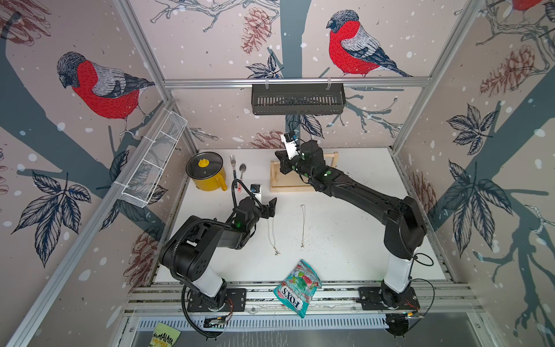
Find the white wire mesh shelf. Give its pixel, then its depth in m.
(138, 191), 0.733 m
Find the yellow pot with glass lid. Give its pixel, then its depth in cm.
(207, 171), 97.6 cm
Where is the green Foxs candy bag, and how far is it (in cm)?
(304, 276), 76.2 cm
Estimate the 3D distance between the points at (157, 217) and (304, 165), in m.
0.720
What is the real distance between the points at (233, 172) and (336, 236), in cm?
60.3
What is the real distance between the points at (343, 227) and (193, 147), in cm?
92.8
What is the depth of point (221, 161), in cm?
101.5
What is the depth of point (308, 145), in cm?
65.5
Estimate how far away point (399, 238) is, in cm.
47.7
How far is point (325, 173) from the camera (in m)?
0.646
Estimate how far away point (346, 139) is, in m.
1.223
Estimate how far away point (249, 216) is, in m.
0.732
